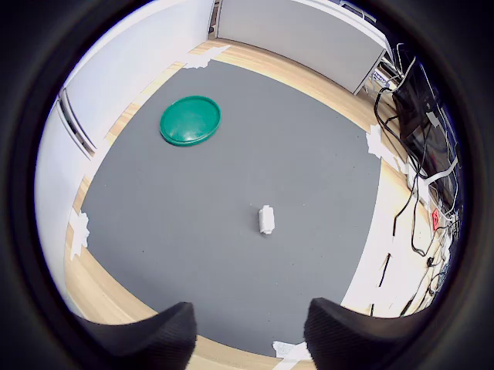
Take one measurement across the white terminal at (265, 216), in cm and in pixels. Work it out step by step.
True span ≈ 3.0 cm
Opposite edges: (265, 205), (267, 233)
Apparent span = √((267 - 265)² + (233 - 205)²) = 28 px
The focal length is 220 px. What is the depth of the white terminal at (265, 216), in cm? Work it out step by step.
Distance = focal length · true span / apparent span = 220 · 3.0 / 28 = 23.6 cm
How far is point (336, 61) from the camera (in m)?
0.29
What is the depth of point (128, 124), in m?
0.27
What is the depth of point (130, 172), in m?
0.24
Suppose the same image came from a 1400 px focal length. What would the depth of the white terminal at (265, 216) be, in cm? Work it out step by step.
Distance = focal length · true span / apparent span = 1400 · 3.0 / 28 = 150.0 cm
